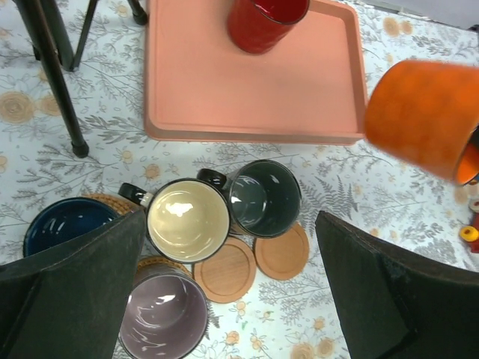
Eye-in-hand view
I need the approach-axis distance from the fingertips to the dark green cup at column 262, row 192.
approximately 175 mm
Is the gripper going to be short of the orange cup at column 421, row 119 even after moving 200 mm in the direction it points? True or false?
false
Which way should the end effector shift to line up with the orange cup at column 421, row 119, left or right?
right
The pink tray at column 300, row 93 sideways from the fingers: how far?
right 104 mm
